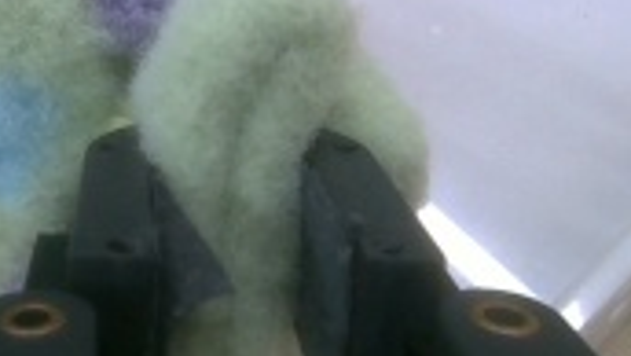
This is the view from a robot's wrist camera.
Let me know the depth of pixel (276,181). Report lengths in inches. 3.4
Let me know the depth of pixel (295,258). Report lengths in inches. 3.5
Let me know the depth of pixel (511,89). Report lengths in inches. 10.2
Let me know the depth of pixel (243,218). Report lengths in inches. 3.4
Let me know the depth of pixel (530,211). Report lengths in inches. 9.4
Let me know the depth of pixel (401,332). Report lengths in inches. 2.9
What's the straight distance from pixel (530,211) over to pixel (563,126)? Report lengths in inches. 1.1
